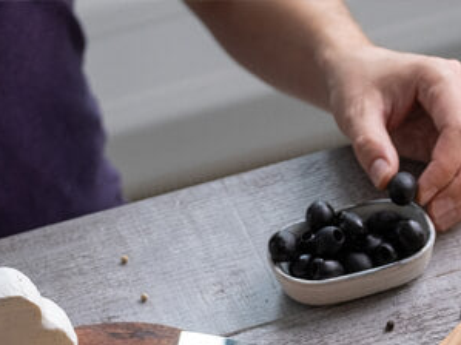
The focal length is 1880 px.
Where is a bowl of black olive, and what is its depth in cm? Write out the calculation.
Location: (353, 247)
Endpoints: (273, 273), (430, 222)
Size in pixels = √((430 − 273)² + (273 − 222)²) = 165 px
Physical size ≈ 10.8 cm
Depth = focal length × physical size / size in pixels = 1880 × 10.8 / 165 = 123.1 cm
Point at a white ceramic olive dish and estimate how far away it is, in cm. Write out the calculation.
Location: (364, 276)
Endpoints: (284, 291), (434, 233)
Size in pixels = √((434 − 284)² + (291 − 233)²) = 161 px
Physical size ≈ 10.4 cm
Depth = focal length × physical size / size in pixels = 1880 × 10.4 / 161 = 121.4 cm
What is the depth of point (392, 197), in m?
1.244
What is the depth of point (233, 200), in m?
1.326
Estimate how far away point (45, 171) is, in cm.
143.3
